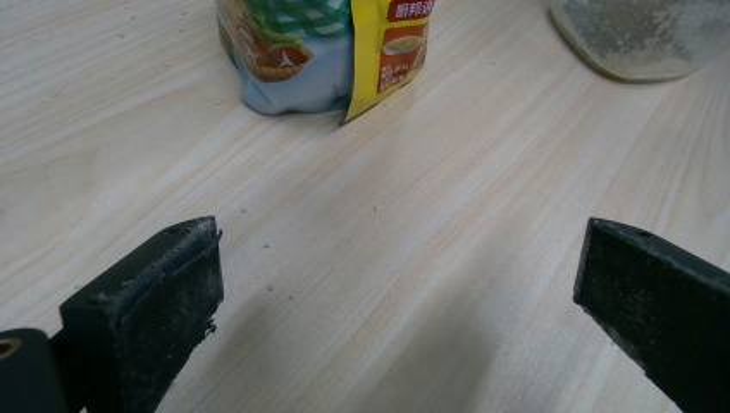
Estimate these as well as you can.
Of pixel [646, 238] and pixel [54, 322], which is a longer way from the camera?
pixel [54, 322]
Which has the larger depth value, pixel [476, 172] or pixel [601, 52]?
pixel [601, 52]
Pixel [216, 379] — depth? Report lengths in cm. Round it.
10 centimeters
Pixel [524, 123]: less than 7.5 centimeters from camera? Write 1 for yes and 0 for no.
0
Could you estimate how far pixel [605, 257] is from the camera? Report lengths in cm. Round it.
7 centimeters
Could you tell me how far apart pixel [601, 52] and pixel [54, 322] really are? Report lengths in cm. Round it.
25 centimeters
